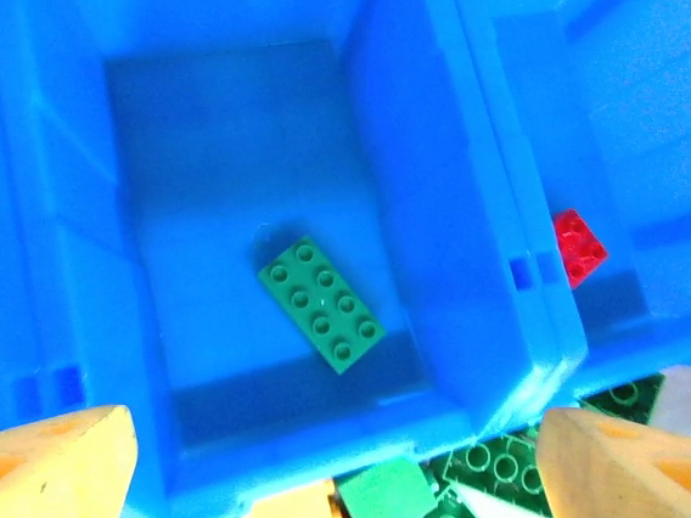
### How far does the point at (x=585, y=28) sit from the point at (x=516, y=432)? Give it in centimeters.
It comes to 24.3 cm.

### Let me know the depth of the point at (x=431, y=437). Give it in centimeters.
I'd estimate 20.5 cm.

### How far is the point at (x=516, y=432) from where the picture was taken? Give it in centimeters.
25.1 cm.

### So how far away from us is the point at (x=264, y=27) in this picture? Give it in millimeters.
The depth is 250 mm.

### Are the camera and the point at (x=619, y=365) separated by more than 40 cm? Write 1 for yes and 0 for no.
0

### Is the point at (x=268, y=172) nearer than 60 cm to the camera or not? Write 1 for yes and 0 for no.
1

